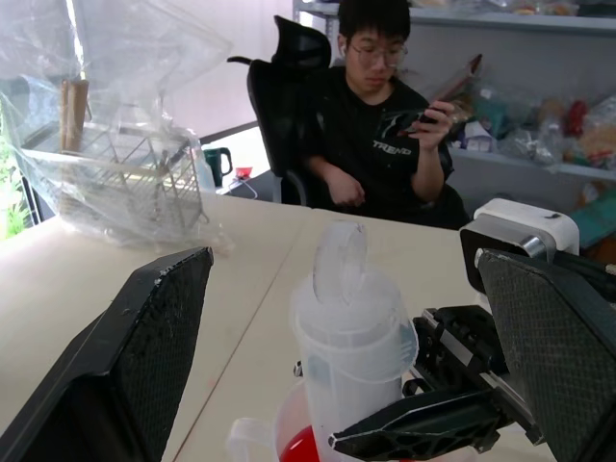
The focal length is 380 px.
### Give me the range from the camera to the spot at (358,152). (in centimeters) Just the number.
102.9

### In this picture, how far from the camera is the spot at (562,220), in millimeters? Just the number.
161

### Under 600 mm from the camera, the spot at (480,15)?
No.

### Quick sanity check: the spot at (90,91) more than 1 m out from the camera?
No.

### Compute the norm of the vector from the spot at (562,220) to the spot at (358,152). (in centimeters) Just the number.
89.4

